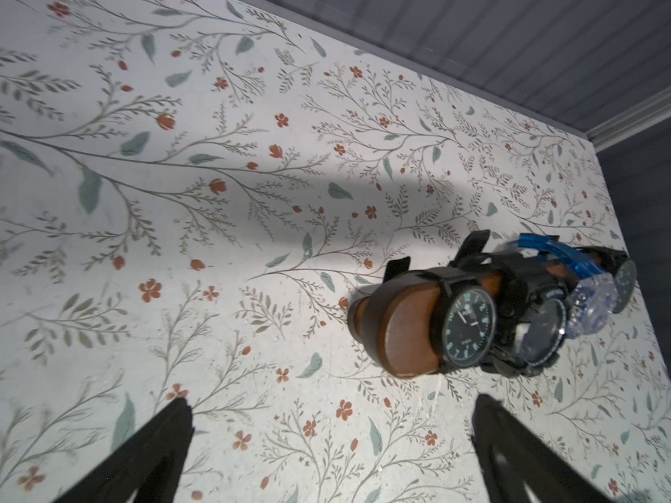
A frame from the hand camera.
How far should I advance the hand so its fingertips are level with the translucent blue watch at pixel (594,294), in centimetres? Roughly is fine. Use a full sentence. The forward distance from the fingertips along the approach axis to the translucent blue watch at pixel (594,294) is 8 centimetres.
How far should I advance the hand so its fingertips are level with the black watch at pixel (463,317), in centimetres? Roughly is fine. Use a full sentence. The forward distance from the fingertips along the approach axis to the black watch at pixel (463,317) is 5 centimetres.
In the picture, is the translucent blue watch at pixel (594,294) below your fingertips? No.
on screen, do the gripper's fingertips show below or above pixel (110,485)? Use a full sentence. The gripper's fingertips appear above pixel (110,485) in the image.
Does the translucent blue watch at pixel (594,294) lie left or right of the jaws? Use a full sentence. To grasp the translucent blue watch at pixel (594,294), the jaws have to slide right.
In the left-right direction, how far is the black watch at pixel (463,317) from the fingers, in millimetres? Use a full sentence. To be in line with the black watch at pixel (463,317), the fingertips should slide 67 millimetres right.
